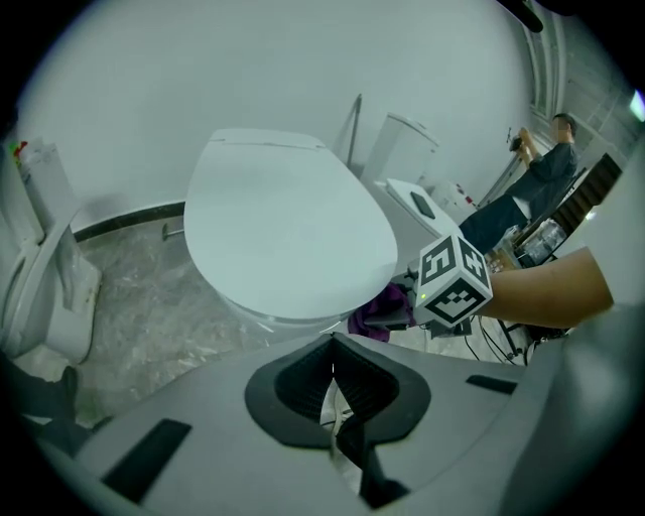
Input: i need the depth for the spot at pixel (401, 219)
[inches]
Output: The camera is 24.9 inches from the spot at pixel (401, 219).
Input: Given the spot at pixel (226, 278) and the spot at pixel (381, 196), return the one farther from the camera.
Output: The spot at pixel (381, 196) is the more distant one.
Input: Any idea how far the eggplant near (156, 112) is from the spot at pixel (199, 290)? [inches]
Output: I can't tell, because I don't see any eggplant.
